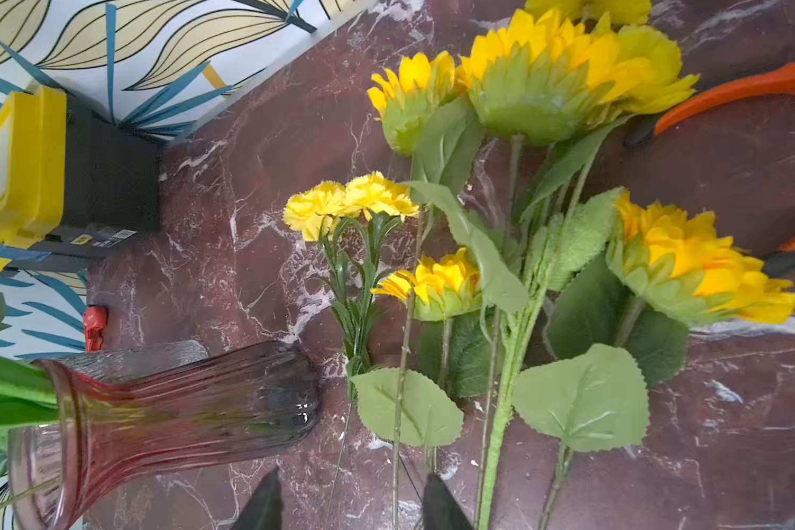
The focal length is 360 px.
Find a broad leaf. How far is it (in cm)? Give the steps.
Location: (506, 292)
Opposite edges: (428, 182), (517, 311)
Apparent size = sqrt((517 - 428)**2 + (311 - 182)**2) = 157 px
True size ~ 9.1 cm
Depth = focal length * true size / apparent size = 360 * 9.1 / 157 = 20.9 cm
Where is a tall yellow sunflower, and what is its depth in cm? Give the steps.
Location: (407, 98)
Opposite edges: (379, 117), (455, 86)
Apparent size = sqrt((455 - 379)**2 + (117 - 86)**2) = 82 px
True size ~ 5.9 cm
Depth = focal length * true size / apparent size = 360 * 5.9 / 82 = 25.9 cm
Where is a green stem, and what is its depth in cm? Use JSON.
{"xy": [566, 453], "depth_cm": 24.1}
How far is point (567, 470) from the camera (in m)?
0.243
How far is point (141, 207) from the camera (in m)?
0.548
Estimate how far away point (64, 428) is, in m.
0.187
